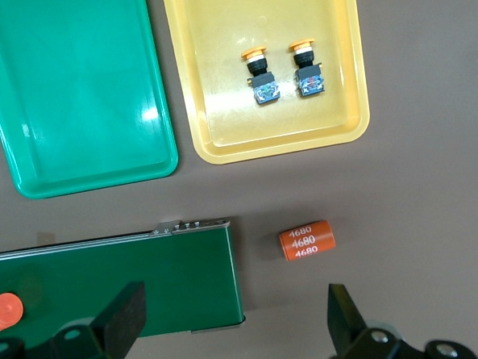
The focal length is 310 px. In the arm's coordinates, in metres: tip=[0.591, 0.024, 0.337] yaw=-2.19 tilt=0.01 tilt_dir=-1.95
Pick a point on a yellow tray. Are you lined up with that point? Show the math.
Yellow tray: at (219, 19)
Going straight down, the gripper lands at: (248, 191)
Offset right in the picture ≈ -0.040 m
Offset up in the picture ≈ 0.260 m
Picture right, in the arm's axes = (cos(yaw), sin(yaw)) = (cos(-2.19), sin(-2.19)) = (-0.580, -0.814)
Picture up, in the arm's axes = (-sin(yaw), cos(yaw)) = (0.814, -0.580)
Move = offset right × picture right + offset up × picture up = -0.040 × (-0.580, -0.814) + 0.260 × (0.814, -0.580) = (0.235, -0.118) m
Target = tip + move = (0.591, 0.024) + (0.235, -0.118) = (0.826, -0.094) m
Distance to move = √(0.235² + (-0.118)²) = 0.263 m
Lined up (within 0.02 m)? 0.263 ≥ 0.02, so no
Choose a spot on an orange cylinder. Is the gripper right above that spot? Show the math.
Orange cylinder: at (307, 240)
Going straight down, the gripper lands at: (248, 191)
Offset right in the picture ≈ 0.089 m
Offset up in the picture ≈ -0.071 m
Picture right, in the arm's axes = (cos(yaw), sin(yaw)) = (cos(-2.19), sin(-2.19)) = (-0.580, -0.814)
Picture up, in the arm's axes = (-sin(yaw), cos(yaw)) = (0.814, -0.580)
Move = offset right × picture right + offset up × picture up = 0.089 × (-0.580, -0.814) + (-0.071) × (0.814, -0.580) = (-0.109, -0.031) m
Target = tip + move = (0.591, 0.024) + (-0.109, -0.031) = (0.482, -0.007) m
Distance to move = √((-0.109)² + (-0.031)²) = 0.113 m
Lined up (within 0.02 m)? 0.113 ≥ 0.02, so no
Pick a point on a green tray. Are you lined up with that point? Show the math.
Green tray: at (85, 119)
Going straight down, the gripper lands at: (248, 191)
Offset right in the picture ≈ -0.252 m
Offset up in the picture ≈ 0.115 m
Picture right, in the arm's axes = (cos(yaw), sin(yaw)) = (cos(-2.19), sin(-2.19)) = (-0.580, -0.814)
Picture up, in the arm's axes = (-sin(yaw), cos(yaw)) = (0.814, -0.580)
Move = offset right × picture right + offset up × picture up = -0.252 × (-0.580, -0.814) + 0.115 × (0.814, -0.580) = (0.240, 0.138) m
Target = tip + move = (0.591, 0.024) + (0.240, 0.138) = (0.831, 0.162) m
Distance to move = √(0.240² + 0.138²) = 0.277 m
Lined up (within 0.02 m)? 0.277 ≥ 0.02, so no
